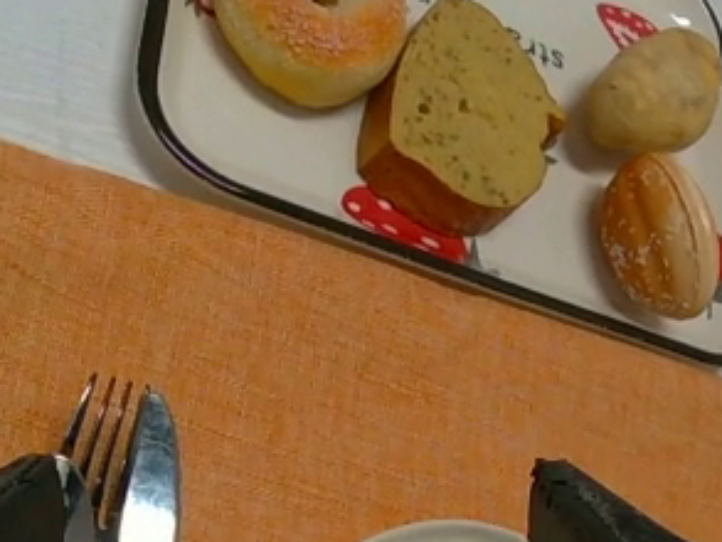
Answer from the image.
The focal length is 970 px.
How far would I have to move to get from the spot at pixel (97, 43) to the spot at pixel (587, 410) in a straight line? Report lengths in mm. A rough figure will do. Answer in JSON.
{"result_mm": 259}
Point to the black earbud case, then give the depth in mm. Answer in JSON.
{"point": null, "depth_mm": null}
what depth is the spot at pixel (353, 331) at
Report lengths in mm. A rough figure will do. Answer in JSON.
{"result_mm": 379}
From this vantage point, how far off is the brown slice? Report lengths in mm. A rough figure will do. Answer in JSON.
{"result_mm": 445}
